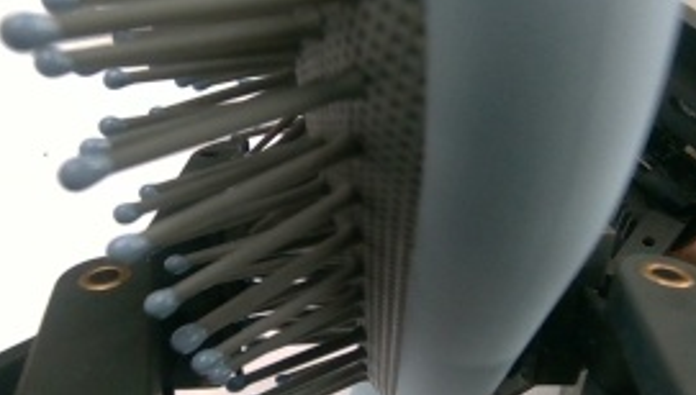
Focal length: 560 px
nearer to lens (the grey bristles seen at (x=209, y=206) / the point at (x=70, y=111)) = grey bristles seen at (x=209, y=206)
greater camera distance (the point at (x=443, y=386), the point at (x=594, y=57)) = point at (x=443, y=386)
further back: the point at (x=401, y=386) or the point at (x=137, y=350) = point at (x=401, y=386)
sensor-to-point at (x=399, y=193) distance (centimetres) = 6
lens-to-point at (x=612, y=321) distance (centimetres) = 8
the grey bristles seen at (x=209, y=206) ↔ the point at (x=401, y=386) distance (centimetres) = 4
